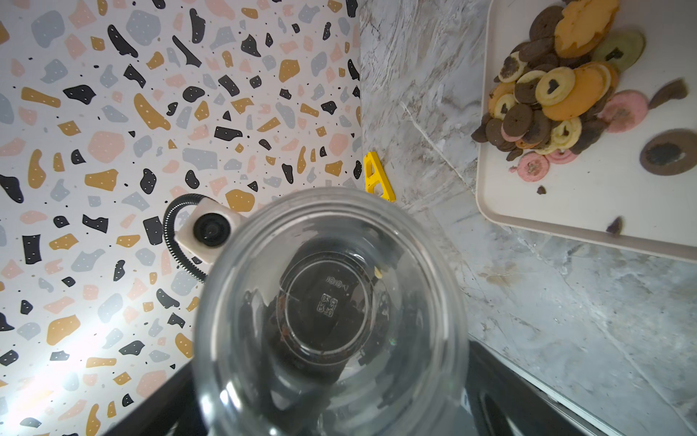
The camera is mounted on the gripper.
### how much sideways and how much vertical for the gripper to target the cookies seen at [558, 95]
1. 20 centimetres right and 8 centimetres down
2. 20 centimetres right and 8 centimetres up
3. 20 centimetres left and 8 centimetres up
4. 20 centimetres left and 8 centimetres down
2

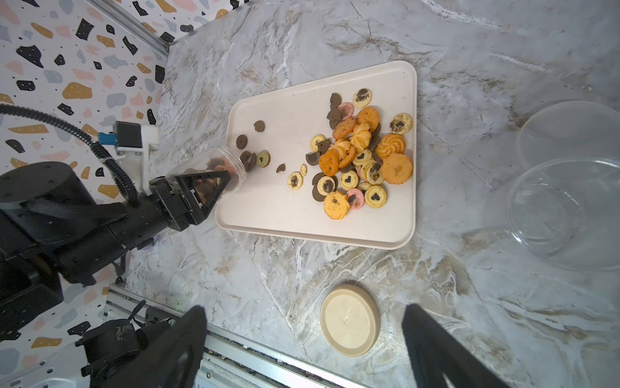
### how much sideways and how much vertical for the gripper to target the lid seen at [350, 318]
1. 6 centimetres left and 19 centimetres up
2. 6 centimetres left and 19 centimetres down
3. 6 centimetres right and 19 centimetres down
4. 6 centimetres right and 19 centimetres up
3

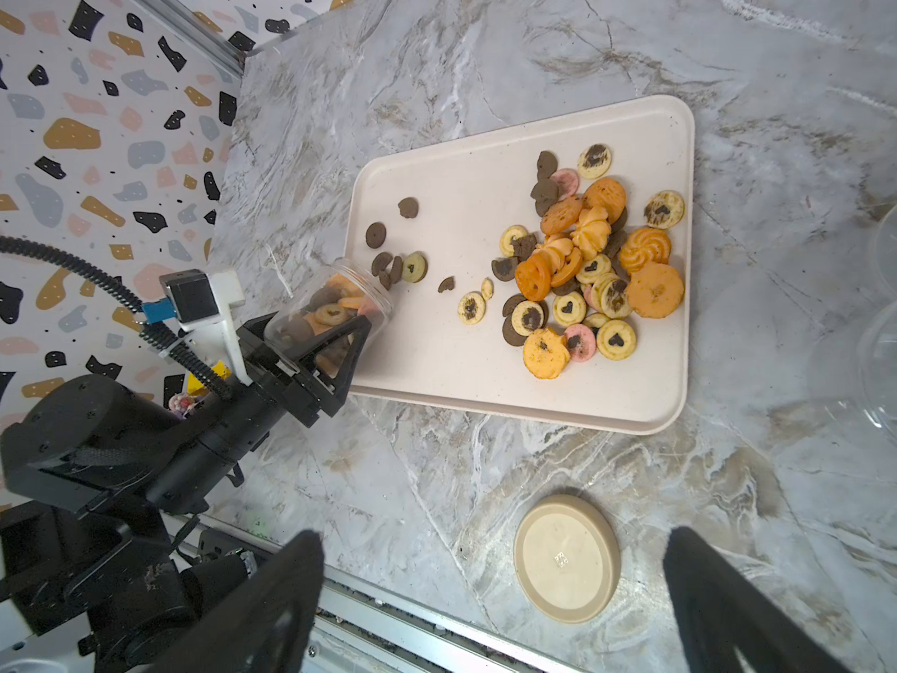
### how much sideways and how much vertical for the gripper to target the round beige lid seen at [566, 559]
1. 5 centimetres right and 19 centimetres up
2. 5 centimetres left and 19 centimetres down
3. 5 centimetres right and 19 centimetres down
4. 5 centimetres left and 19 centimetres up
3

